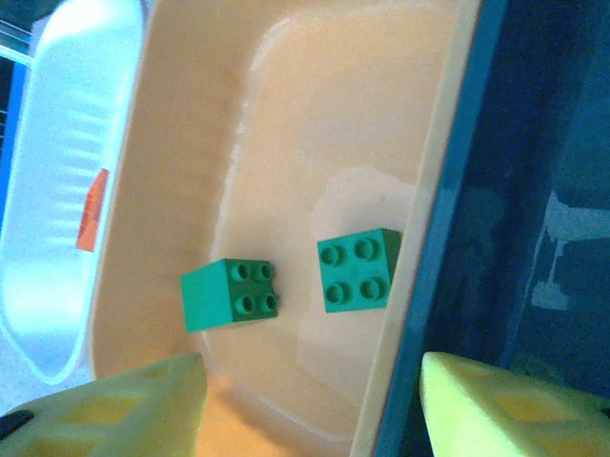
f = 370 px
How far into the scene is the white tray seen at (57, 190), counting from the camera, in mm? 311 mm
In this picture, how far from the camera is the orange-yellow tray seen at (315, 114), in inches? 7.7 in
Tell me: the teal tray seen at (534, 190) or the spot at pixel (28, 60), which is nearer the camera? The teal tray seen at (534, 190)
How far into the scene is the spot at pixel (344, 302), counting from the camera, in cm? 15.5 cm
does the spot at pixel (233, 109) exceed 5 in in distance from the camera Yes
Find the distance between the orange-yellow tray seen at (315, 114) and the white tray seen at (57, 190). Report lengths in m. 0.244 m
